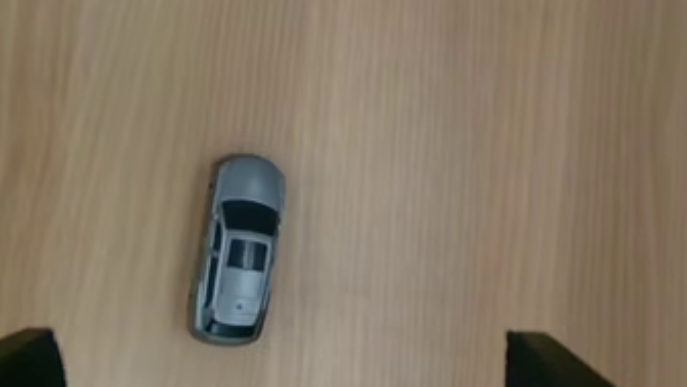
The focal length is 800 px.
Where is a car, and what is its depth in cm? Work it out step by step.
Pixel: (232, 289)
Edge pixels: (222, 345), (253, 157)
Apparent span = √((253 - 222)² + (345 - 157)²) = 191 px
True span ≈ 6.7 cm
Distance from the camera = focal length × true span / apparent span = 800 × 6.7 / 191 = 28.1 cm
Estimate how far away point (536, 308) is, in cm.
34.4
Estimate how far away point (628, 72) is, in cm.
37.6
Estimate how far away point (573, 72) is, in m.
0.364
